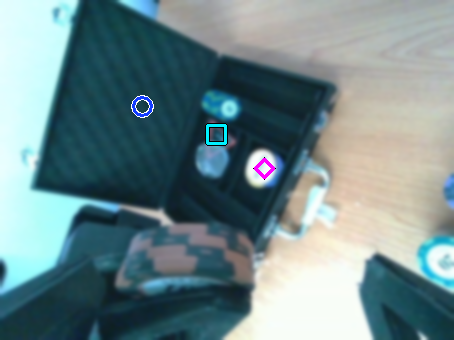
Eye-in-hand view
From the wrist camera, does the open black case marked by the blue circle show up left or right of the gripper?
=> left
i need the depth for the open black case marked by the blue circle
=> 443 mm
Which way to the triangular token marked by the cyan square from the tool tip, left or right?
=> left
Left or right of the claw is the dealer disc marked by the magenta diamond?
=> right
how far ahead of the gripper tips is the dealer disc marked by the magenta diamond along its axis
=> 277 mm
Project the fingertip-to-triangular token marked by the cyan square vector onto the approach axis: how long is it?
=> 370 mm
